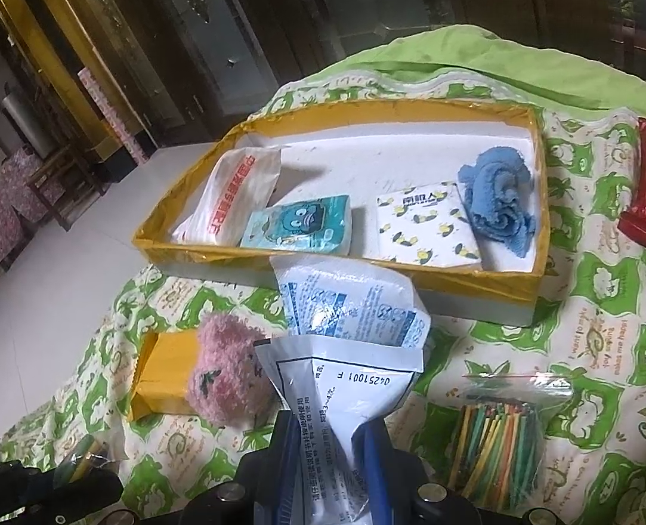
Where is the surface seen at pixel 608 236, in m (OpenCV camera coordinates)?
(0.181, -0.026, 0.184)

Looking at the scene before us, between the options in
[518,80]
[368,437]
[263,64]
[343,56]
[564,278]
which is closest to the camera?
[368,437]

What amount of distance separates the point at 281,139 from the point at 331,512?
0.354 metres

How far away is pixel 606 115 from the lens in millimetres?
242

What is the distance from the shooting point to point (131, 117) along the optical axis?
228.0 cm

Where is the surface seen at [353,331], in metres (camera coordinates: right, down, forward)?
(0.014, 0.032, 0.166)

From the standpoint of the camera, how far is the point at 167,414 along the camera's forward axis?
20.6cm

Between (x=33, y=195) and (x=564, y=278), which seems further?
(x=33, y=195)

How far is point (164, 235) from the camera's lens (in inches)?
11.84

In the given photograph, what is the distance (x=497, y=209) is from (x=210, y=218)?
208mm

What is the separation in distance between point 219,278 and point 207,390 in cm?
11.3

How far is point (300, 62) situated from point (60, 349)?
1527 millimetres

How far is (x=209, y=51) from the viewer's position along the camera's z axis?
58.94 inches

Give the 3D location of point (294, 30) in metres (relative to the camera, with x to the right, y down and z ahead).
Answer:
(-0.104, -0.876, 1.169)

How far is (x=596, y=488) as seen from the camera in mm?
97

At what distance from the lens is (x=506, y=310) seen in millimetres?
165

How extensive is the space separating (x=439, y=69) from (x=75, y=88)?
8.806 feet

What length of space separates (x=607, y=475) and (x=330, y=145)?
0.337 m

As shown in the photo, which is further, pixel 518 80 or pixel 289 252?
pixel 518 80

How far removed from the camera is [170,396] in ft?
0.613

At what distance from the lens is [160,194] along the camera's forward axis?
1.825 meters

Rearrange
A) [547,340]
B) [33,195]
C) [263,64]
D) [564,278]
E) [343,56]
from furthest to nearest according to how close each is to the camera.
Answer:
[33,195] → [263,64] → [343,56] → [564,278] → [547,340]
